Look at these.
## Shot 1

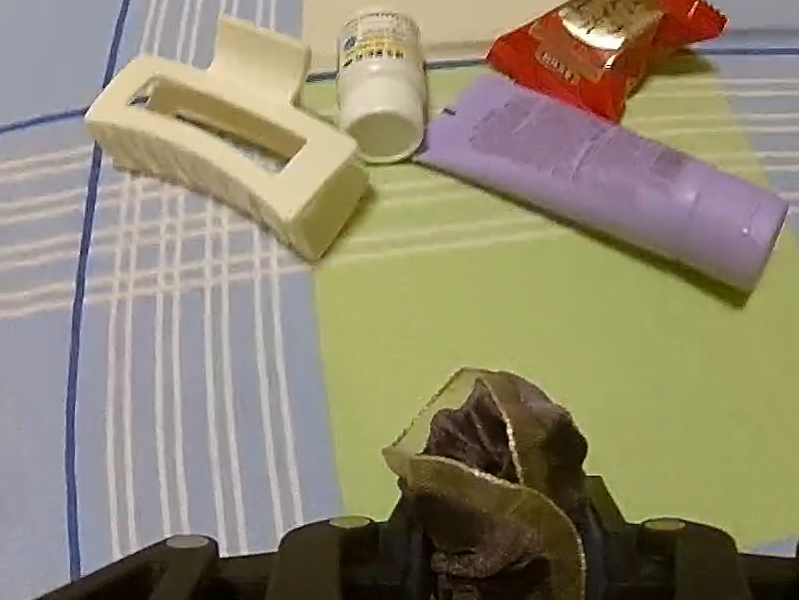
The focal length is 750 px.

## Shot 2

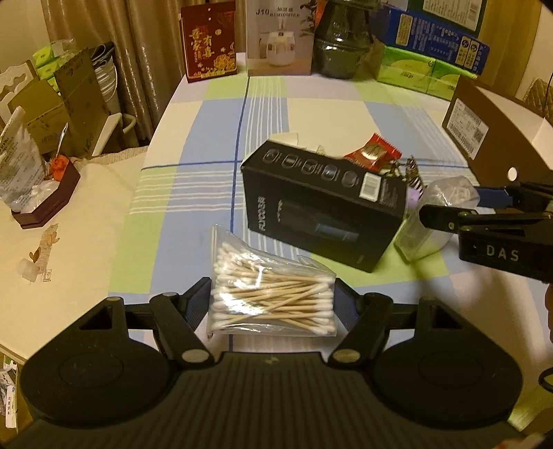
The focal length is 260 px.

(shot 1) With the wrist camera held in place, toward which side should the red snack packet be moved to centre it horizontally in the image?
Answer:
left
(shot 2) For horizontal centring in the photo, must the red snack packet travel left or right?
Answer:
left
